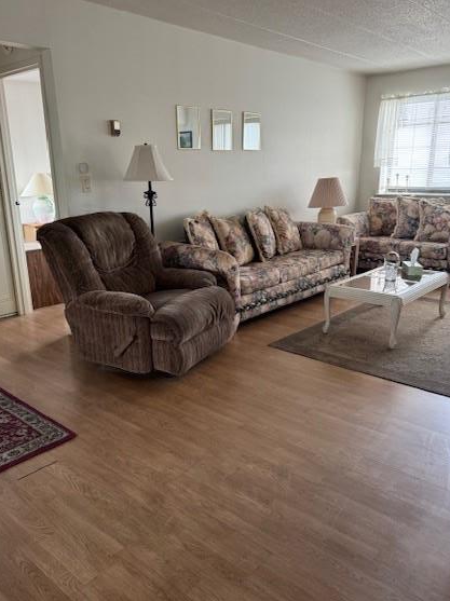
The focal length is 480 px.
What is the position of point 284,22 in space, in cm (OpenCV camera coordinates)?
(50, -233, 408)

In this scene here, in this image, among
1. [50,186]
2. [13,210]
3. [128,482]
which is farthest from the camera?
[50,186]

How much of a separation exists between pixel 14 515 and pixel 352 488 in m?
1.39

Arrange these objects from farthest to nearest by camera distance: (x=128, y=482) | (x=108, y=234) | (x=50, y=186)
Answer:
(x=50, y=186) > (x=108, y=234) > (x=128, y=482)

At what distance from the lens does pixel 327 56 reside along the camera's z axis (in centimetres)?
549

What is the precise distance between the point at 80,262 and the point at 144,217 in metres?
1.21

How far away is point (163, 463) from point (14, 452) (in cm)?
75

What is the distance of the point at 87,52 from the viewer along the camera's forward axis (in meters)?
3.67

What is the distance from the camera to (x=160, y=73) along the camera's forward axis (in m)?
4.16

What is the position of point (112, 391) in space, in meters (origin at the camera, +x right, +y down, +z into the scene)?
(-0.70, 0.56, 2.96)

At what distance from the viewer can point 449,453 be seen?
2264mm

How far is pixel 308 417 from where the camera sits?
262cm

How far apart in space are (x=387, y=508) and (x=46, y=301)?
12.6 feet

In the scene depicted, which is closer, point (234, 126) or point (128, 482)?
point (128, 482)

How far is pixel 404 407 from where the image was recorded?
8.89 feet

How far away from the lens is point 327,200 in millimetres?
5514

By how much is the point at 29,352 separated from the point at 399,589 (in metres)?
2.93

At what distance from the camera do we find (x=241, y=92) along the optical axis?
494cm

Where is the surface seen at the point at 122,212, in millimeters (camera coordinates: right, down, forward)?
(-845, -728, 3956)

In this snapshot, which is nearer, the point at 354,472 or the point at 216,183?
the point at 354,472

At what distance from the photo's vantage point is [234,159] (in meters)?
5.03

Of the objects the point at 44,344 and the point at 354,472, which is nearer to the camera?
the point at 354,472

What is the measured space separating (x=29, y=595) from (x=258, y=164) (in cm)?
466
